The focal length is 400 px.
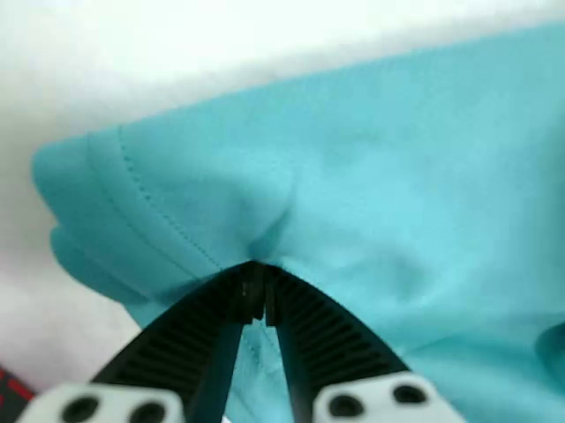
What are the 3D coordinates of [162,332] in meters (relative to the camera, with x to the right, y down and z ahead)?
(-0.025, 0.029, 0.093)

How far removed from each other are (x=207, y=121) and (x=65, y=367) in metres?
0.135

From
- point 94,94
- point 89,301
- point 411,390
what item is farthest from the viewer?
point 89,301

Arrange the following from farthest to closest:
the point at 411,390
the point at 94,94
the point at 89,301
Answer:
the point at 89,301 → the point at 94,94 → the point at 411,390

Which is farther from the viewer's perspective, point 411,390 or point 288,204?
point 288,204

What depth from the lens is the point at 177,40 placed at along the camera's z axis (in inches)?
3.94

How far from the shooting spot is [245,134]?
4.18 inches

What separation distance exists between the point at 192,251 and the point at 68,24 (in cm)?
6.8

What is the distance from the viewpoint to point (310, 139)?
108 mm

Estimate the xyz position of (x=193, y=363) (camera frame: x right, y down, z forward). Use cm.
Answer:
(-1.7, 3.3, 8.5)

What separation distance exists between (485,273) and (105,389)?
0.120 metres

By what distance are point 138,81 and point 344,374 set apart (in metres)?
0.087

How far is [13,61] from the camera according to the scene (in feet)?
0.330

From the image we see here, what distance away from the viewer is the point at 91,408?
7.1 centimetres

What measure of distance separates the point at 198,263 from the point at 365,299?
6.0 centimetres

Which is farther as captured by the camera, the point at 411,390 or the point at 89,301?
the point at 89,301

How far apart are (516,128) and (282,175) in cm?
6.4

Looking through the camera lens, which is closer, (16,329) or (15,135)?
(15,135)

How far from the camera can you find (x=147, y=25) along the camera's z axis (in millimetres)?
98

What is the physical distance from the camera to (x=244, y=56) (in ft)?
0.338

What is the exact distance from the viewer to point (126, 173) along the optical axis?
11.0 centimetres

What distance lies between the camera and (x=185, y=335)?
0.303ft

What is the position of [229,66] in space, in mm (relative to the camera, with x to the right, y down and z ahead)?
(-11, -36, 104)
